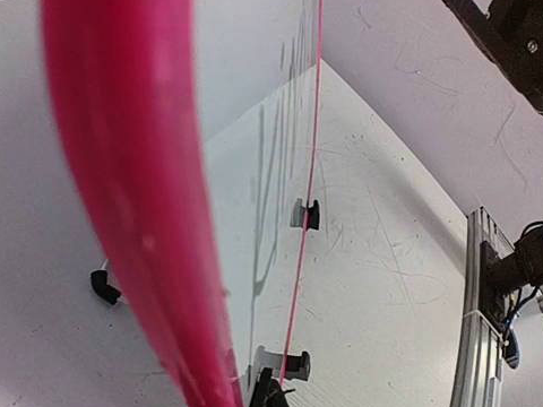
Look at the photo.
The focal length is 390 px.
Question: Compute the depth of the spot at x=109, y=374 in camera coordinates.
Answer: Approximately 0.214 m.

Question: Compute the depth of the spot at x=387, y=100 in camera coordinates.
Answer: Approximately 0.734 m.

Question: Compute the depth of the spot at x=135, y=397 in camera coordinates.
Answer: Approximately 0.215 m.

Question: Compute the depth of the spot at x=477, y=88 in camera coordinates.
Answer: Approximately 0.643 m.

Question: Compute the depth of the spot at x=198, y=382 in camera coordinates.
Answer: Approximately 0.060 m.

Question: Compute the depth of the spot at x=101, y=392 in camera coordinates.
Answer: Approximately 0.204 m.

